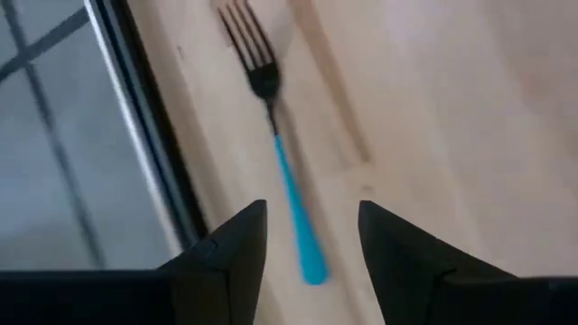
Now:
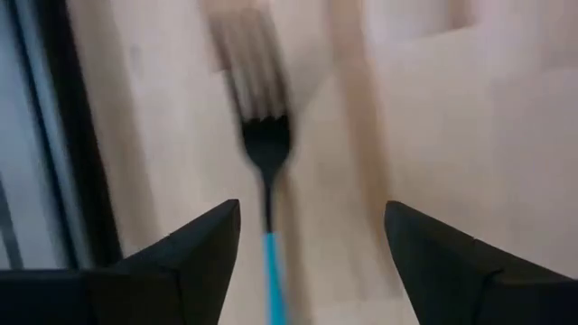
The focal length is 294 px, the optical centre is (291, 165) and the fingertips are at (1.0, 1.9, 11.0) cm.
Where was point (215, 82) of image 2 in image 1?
[229, 54]
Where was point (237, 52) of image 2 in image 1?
[237, 28]
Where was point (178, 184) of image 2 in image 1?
[217, 122]
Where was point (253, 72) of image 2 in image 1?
[249, 39]
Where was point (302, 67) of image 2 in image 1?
[277, 29]
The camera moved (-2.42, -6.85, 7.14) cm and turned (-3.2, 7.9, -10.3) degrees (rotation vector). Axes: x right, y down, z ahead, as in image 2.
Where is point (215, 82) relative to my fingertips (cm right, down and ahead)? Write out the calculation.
Match in image 1: (229, 54)
Lens distortion: small
Corrected for the turn = (229, 54) rotated by (3.2, -7.9, 10.3) degrees = (207, 17)
Parallax in y = 17 - 82 = -65 px
Pixels from centre = 17 - 165 = -148 px
Depth = (focal length * move down - pixels from centre * move ahead) / parallax = (294 * (-6.85) - (-148) * 7.14) / (-65) = (-2013.9 - (-1056.72)) / (-65) = -957.18 / (-65) = 14.7 cm
Right of the camera = (x - centre x) * depth / focal length = (215 - 291) * 14.7 / 294 = -3.8 cm
Down from the camera = (y - centre y) * depth / focal length = (82 - 165) * 14.7 / 294 = -4.1 cm
From the fingertips = (right, down, depth) - fingertips = (-3.8, -4.1, 14.7) - (1.0, 1.9, 11.0) = (-4.8, -6.0, 3.7) cm
Is that point where the fingertips would close? no
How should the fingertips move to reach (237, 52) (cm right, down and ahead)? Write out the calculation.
Match in image 1: (237, 28)
Lens distortion: small
Corrected for the turn = (237, 28) rotated by (3.2, -7.9, 10.3) degrees = (221, -9)
Parallax in y = -9 - 52 = -61 px
Pixels from centre = -9 - 165 = -174 px
Depth = (focal length * move down - pixels from centre * move ahead) / parallax = (294 * (-6.85) - (-174) * 7.14) / (-61) = (-2013.9 - (-1242.36)) / (-61) = -771.54 / (-61) = 12.6 cm
Right of the camera = (x - centre x) * depth / focal length = (237 - 291) * 12.6 / 294 = -2.3 cm
Down from the camera = (y - centre y) * depth / focal length = (52 - 165) * 12.6 / 294 = -4.8 cm
From the fingertips = (right, down, depth) - fingertips = (-2.3, -4.8, 12.6) - (1.0, 1.9, 11.0) = (-3.3, -6.7, 1.6) cm
Is that point where the fingertips would close? no
